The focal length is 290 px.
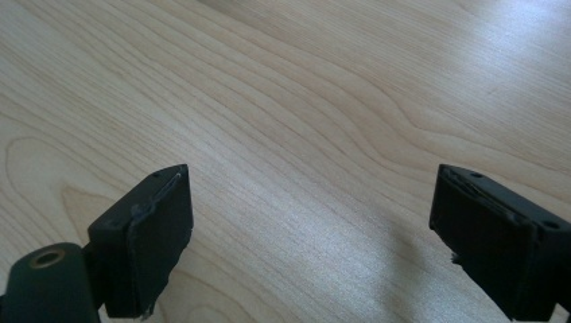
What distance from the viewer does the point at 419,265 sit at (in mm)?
108

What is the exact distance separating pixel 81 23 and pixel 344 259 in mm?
209

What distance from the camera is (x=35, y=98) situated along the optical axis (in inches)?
5.96

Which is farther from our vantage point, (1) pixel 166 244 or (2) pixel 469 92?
(2) pixel 469 92

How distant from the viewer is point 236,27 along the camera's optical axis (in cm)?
18.0

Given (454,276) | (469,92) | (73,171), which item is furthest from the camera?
(469,92)

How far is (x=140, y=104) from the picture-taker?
0.488 ft

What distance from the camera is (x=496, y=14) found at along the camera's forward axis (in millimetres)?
185

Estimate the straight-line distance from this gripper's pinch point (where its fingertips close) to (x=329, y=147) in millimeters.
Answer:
28

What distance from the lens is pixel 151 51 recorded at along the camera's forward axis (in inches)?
6.67

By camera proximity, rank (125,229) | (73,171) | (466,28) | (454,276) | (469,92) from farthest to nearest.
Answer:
(466,28)
(469,92)
(73,171)
(454,276)
(125,229)

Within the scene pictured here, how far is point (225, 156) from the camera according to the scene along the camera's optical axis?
0.436 feet

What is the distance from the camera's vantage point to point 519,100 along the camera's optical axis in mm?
148

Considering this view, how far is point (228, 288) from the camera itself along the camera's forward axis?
10.5cm

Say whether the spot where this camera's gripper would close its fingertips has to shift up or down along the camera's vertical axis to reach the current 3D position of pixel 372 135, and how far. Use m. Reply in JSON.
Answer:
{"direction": "up", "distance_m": 0.019}

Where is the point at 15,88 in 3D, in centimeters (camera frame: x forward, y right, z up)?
(15.5, -14.4, 3.9)

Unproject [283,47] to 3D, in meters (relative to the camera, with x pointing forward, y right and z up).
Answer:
(0.170, -0.001, 0.066)

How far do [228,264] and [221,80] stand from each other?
96 mm

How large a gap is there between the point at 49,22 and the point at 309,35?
0.541 ft

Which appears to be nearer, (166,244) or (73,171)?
(166,244)

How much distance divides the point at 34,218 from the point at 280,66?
133 mm

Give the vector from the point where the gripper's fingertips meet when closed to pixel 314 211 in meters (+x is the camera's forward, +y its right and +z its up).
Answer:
(0.007, 0.003, -0.014)

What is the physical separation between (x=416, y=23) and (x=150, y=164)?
17.4cm

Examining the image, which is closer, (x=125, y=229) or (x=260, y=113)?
(x=125, y=229)

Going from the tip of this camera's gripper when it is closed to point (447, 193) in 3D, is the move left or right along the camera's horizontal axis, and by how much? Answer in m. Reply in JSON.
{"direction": "right", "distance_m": 0.038}

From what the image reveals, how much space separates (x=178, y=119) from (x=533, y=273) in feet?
0.462

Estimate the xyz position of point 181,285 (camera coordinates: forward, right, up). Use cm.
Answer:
(10.5, -3.7, -4.5)
